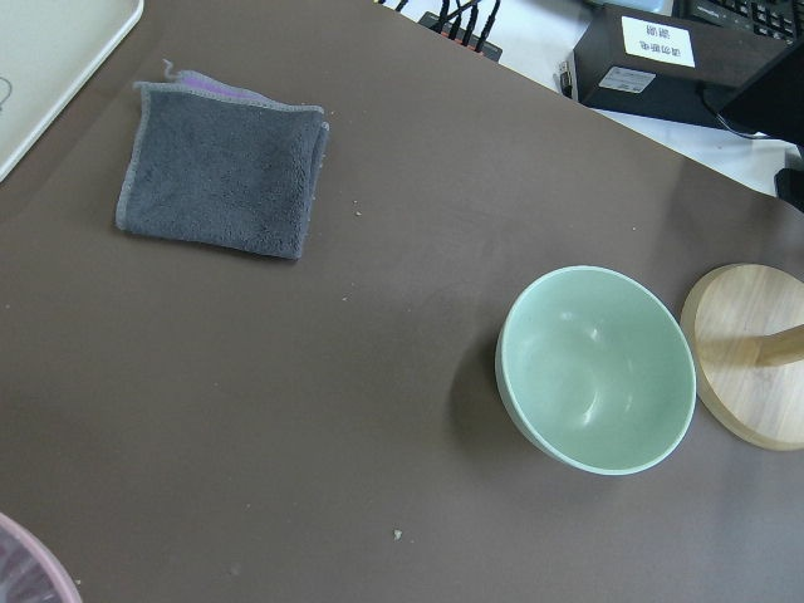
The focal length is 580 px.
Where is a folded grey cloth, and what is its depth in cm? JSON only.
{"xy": [225, 176], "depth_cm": 40.5}
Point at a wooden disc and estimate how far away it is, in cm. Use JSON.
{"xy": [754, 364], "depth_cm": 44.7}
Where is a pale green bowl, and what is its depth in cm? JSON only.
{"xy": [596, 369], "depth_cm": 41.3}
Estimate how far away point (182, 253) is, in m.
0.390
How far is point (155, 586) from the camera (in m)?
0.325
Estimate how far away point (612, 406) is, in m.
0.403
